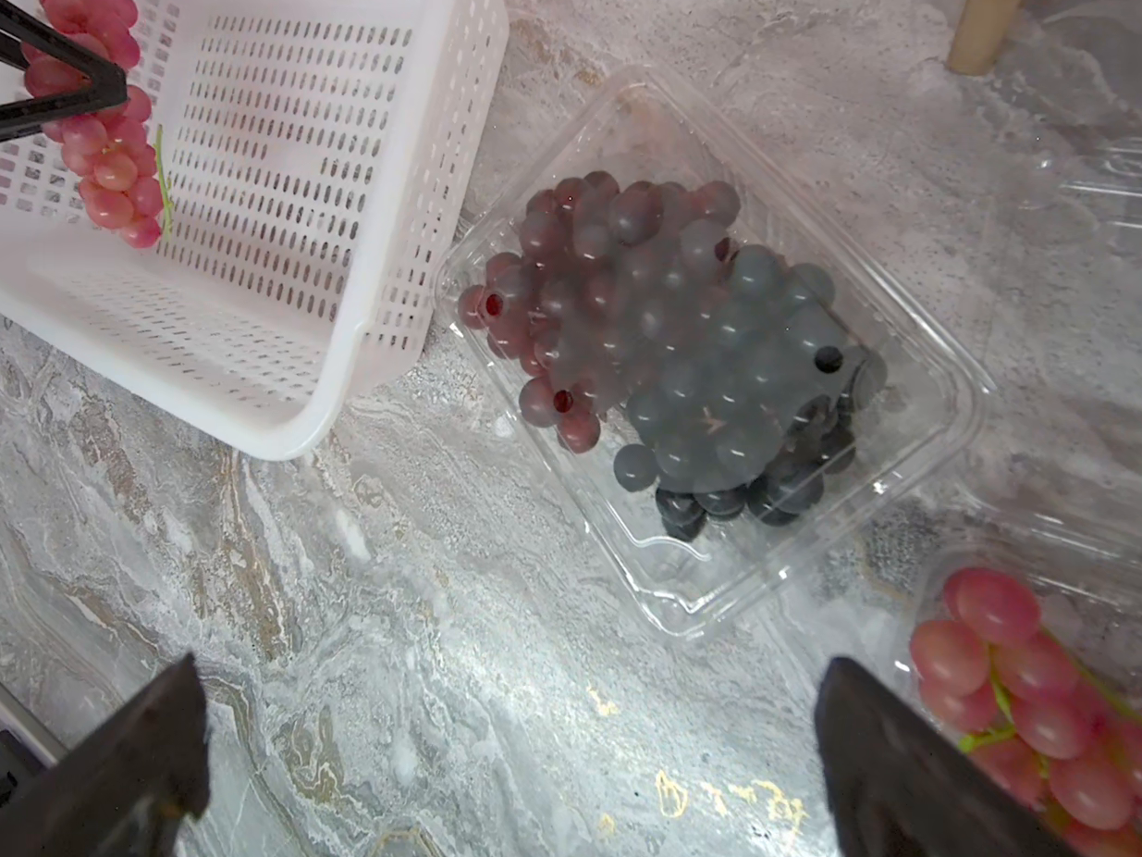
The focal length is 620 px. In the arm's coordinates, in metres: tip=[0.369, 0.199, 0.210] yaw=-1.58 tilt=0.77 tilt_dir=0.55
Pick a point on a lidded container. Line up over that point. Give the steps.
Lidded container: at (696, 596)
Where the gripper would land: (710, 543)
Error right in the picture ≈ -0.007 m
Error up in the picture ≈ -0.021 m
Picture right, in the arm's axes = (cos(yaw), sin(yaw)) = (cos(-1.58), sin(-1.58)) = (-0.009, -1.000)
Picture up, in the arm's axes = (-sin(yaw), cos(yaw)) = (1.000, -0.009)
Move = error right × picture right + error up × picture up = -0.007 × (-0.009, -1.000) + (-0.021) × (1.000, -0.009) = (-0.021, 0.007) m
Target = tip + move = (0.369, 0.199) + (-0.021, 0.007) = (0.348, 0.206) m
Distance to move = √((-0.021)² + 0.007²) = 0.022 m
Lined up before moving (within 0.02 m)? 0.022 ≥ 0.02, so no
